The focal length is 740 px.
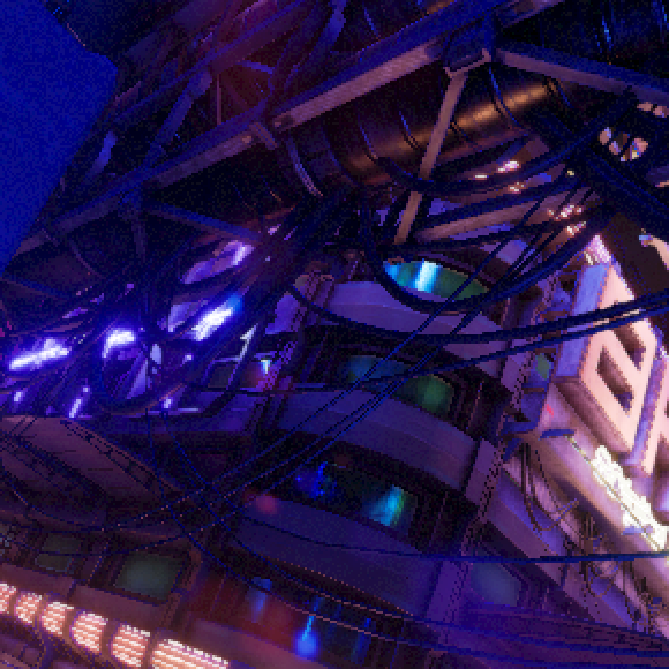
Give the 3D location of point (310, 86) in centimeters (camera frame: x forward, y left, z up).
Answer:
(838, 31, 255)

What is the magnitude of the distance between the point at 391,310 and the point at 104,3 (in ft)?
28.5

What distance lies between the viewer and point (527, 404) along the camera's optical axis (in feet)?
62.5

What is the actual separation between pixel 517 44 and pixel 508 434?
12400mm

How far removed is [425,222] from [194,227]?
2.97 metres

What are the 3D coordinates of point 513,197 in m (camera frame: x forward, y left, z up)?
(7.95, -1.75, 1.30)

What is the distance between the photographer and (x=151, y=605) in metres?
16.0

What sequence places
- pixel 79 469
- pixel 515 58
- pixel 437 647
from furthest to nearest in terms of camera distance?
pixel 79 469
pixel 515 58
pixel 437 647

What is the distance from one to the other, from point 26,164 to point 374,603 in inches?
453

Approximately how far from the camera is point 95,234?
11568 millimetres

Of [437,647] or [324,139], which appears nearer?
[437,647]

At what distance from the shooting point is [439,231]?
8.54m

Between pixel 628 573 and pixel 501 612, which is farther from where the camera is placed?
pixel 628 573

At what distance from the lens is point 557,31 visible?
658cm

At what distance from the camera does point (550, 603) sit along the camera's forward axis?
20.0 meters

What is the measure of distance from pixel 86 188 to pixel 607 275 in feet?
41.5

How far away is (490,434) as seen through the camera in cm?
1771

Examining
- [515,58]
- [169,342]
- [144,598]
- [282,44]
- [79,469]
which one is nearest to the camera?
[515,58]

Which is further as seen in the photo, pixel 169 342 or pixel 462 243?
pixel 169 342

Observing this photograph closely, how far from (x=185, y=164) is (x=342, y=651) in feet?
34.6

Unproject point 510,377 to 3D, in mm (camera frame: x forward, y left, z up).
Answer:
(18123, -4129, -1159)

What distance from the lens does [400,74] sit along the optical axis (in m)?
7.05

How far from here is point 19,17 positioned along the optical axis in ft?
22.3
